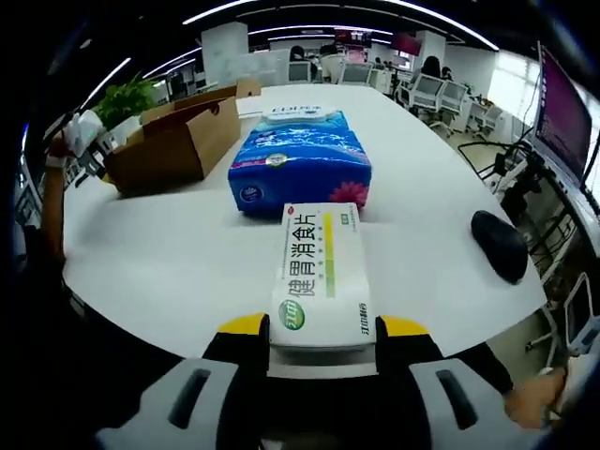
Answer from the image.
Hey, quick question: would the white carton at column 322, row 309 be too wide for the gripper if the fingers open to 4 cm? Write 1 for yes and 0 for no.
Answer: 1
in the photo, does the white carton at column 322, row 309 have to go down or up to get to the blue tissue pack?
Answer: Up.
Does the blue tissue pack have to move farther from or closer to the camera to get to the white carton at column 322, row 309?
Answer: Closer.
